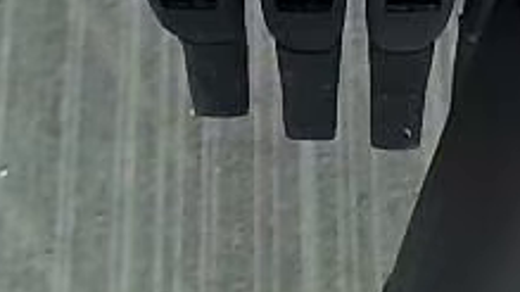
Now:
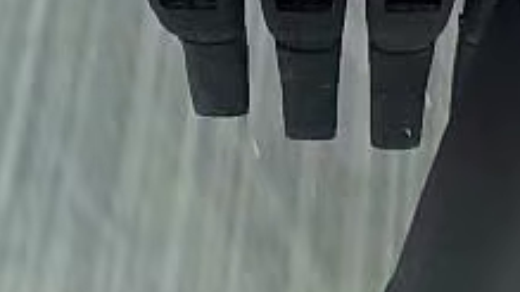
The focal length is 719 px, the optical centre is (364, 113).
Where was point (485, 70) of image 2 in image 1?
on the gripper
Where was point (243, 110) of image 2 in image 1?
on the gripper
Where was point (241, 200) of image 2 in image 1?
out of view
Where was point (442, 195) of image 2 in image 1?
on the gripper
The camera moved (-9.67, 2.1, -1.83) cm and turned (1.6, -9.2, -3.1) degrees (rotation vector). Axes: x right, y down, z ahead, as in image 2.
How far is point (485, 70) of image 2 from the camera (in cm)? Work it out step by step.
Match in image 1: it moves with the camera, so can't triangulate
Depth by eye ≈ 7.0 cm
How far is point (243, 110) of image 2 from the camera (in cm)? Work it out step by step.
Match in image 1: it moves with the camera, so can't triangulate
Depth by eye ≈ 16.1 cm
